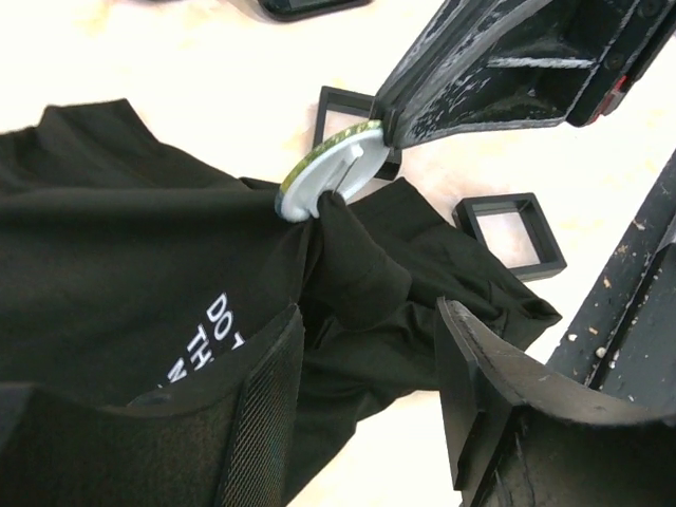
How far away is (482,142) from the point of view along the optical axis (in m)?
0.404

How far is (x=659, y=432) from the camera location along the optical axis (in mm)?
37

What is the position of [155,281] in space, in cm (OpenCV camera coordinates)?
(-10.1, 1.6, 26.1)

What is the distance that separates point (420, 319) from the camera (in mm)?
276

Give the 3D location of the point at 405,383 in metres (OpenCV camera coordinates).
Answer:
(0.040, 0.078, 0.269)

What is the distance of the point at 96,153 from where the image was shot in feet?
0.970

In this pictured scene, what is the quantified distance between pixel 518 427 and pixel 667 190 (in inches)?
18.68

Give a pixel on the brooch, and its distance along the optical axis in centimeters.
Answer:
(325,174), 14.1 centimeters

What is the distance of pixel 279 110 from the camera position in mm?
381

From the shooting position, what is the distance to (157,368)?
249mm

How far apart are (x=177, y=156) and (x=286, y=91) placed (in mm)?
124

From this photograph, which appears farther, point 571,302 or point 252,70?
point 252,70

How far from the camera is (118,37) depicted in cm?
38.7

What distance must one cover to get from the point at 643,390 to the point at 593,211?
0.514ft

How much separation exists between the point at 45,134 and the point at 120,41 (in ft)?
0.425

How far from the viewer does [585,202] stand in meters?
0.393

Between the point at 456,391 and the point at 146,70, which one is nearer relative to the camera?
the point at 456,391

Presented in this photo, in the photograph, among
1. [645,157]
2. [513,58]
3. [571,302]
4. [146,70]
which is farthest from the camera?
[645,157]

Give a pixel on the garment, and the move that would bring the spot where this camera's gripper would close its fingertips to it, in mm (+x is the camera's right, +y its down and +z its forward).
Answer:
(109, 264), offset (-136, -13, 110)
